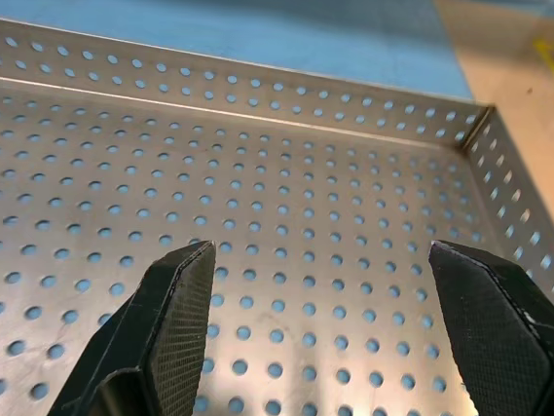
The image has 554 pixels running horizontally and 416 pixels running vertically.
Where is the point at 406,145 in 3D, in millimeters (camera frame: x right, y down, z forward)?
(102, -49, 303)

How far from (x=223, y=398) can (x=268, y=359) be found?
0.087 feet

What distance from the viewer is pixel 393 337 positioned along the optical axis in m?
0.195

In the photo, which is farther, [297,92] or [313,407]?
[297,92]

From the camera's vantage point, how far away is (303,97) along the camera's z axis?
0.282 meters

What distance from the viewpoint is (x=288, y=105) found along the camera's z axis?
0.938 ft

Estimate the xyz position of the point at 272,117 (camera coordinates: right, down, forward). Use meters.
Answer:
(-0.004, -0.068, 0.291)

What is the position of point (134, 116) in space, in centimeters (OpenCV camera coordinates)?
(-9.9, -6.3, 26.8)

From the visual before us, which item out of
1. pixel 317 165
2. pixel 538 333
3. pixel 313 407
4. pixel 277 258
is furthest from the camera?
pixel 317 165

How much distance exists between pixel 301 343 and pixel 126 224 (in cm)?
11.3

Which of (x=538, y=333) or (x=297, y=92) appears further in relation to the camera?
(x=297, y=92)

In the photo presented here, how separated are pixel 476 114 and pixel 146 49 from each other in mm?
241

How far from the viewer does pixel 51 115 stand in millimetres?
254

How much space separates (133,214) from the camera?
0.706ft

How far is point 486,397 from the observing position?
73 mm

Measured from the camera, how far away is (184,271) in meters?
0.079

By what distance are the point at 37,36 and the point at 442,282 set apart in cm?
28.4

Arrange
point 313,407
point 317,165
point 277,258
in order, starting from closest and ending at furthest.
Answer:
point 313,407 → point 277,258 → point 317,165

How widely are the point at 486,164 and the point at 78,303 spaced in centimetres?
27.6

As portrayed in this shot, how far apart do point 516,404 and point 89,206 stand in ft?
0.703

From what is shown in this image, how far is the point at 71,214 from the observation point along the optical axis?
208mm

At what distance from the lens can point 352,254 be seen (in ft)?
0.736

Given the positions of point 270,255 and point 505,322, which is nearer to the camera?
point 505,322
